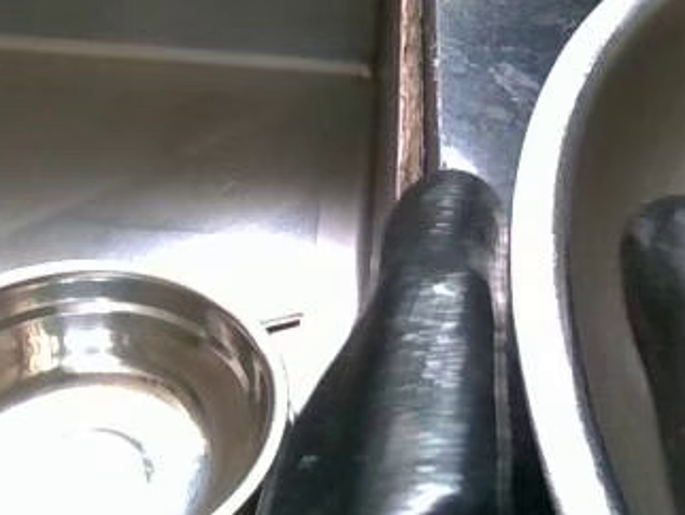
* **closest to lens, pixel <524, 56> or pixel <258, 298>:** pixel <524, 56>
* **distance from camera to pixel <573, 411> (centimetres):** 7
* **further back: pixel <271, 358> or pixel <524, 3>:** pixel <271, 358>
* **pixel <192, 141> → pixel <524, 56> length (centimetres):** 34
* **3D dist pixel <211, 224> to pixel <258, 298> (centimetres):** 5
